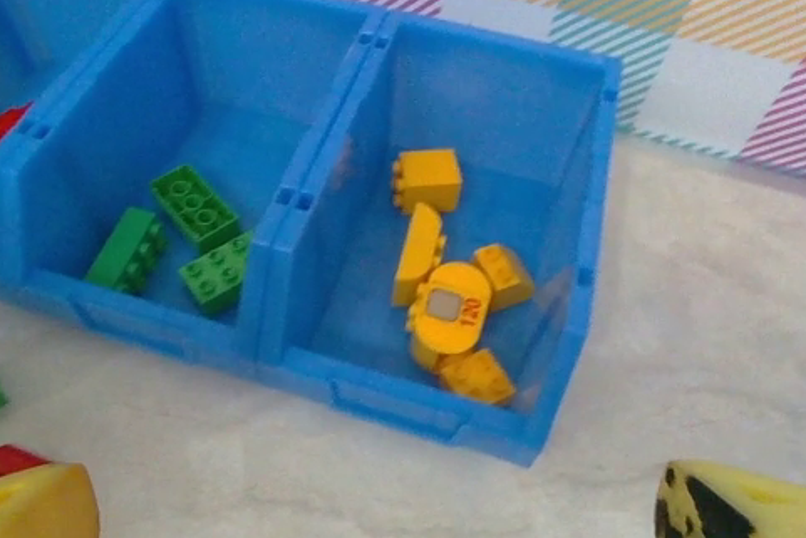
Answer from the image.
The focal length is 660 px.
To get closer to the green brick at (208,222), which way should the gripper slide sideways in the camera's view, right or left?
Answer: left
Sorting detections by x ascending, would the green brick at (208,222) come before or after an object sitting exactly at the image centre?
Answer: before
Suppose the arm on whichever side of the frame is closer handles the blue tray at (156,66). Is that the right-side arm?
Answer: no
